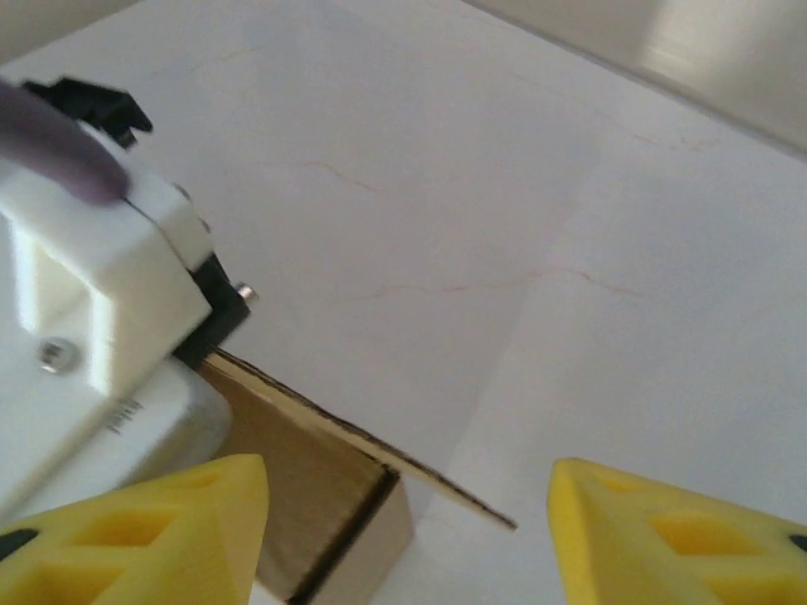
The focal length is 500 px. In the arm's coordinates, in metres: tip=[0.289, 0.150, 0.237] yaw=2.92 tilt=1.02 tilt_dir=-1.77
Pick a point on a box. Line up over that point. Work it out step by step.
Box: pixel (341, 519)
Going straight down, the gripper lands at: (418, 563)
Offset right in the image ≈ -0.023 m
Offset up in the image ≈ 0.003 m
Image right, in the arm's axes = (cos(yaw), sin(yaw)) = (cos(2.92), sin(2.92)) = (-0.976, 0.220)
Image up, in the arm's axes = (-sin(yaw), cos(yaw)) = (-0.220, -0.976)
Move = offset right × image right + offset up × image up = -0.023 × (-0.976, 0.220) + 0.003 × (-0.220, -0.976) = (0.022, -0.008) m
New position = tip + move = (0.289, 0.150) + (0.022, -0.008) = (0.311, 0.142) m
Distance to move = √(0.022² + (-0.008)²) = 0.023 m
Lined up before moving (within 0.02 m)? 0.023 ≥ 0.02, so no
